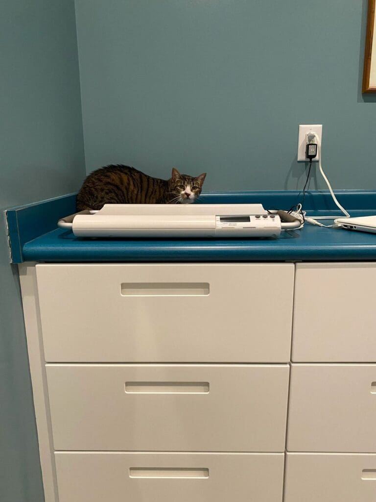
Operator: Ignore everything else; how wide is the white outlet cover plate near (x=303, y=140)?
Robot: My estimate is 0.070 m.
Operator: how big is the recessed drawer handle near (x=165, y=288) lengthwise
Robot: It's about 0.185 m long.
Operator: What is the true length of the white electronic device near (x=178, y=222), not its size in pixels?
Robot: It measures roughly 0.500 m.
Operator: Could you tell me how long the white outlet cover plate near (x=303, y=140) is in the real world?
Robot: It comes to about 0.109 m.
